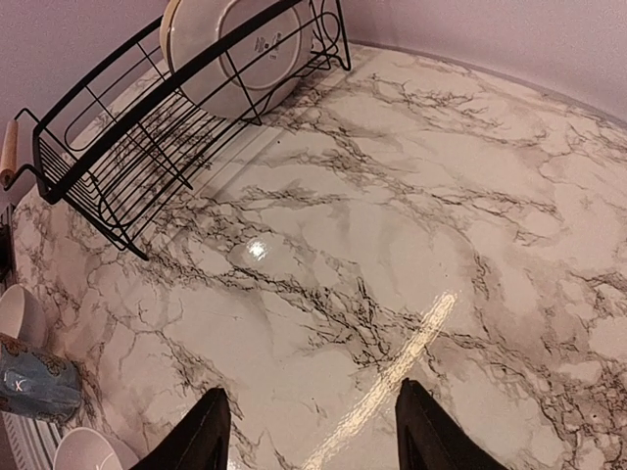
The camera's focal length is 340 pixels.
Prompt: If I wanted my jaws lined up with the white bowl at (85,449), how far would I slide sideways?
a) right by 9 in
b) left by 9 in
Response: b) left by 9 in

Prompt: how far ahead of the gripper tips is the white bowl at (85,449) along its axis
A rough figure will do.
Response: 2 in

